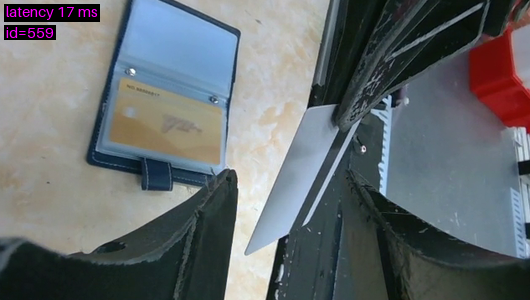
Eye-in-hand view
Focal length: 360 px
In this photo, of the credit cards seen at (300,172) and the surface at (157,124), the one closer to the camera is the credit cards seen at (300,172).
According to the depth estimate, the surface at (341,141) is 18.0 cm from the camera.
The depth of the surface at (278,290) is 31.9 cm.
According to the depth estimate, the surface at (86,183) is 25.5 cm from the camera.
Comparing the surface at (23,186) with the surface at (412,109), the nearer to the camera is the surface at (23,186).
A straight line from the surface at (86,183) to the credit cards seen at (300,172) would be 16.0 cm long.
